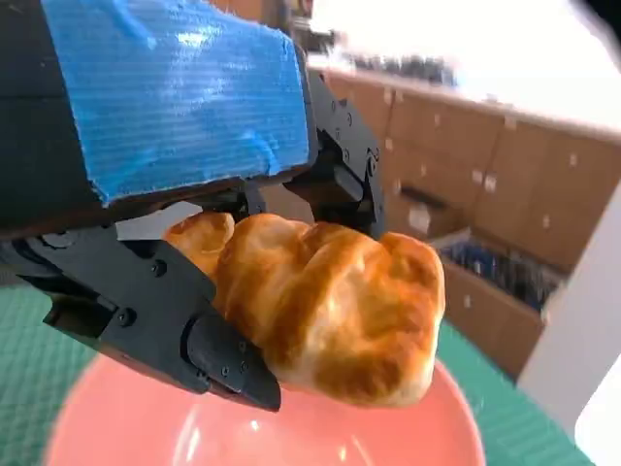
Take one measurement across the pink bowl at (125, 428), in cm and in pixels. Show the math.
Physical span ≈ 20.5 cm
Edges: (61, 411), (471, 411)
Span in pixels = 471 − 61 = 410 px
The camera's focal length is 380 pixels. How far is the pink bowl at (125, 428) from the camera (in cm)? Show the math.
Depth = focal length × physical span / span in pixels = 380 × 20.5 / 410 = 19.0 cm
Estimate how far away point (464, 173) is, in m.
1.812
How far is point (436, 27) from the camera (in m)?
2.012
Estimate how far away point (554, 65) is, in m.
1.575
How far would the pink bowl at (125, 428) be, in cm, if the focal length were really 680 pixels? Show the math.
Depth = focal length × physical span / span in pixels = 680 × 20.5 / 410 = 34.0 cm
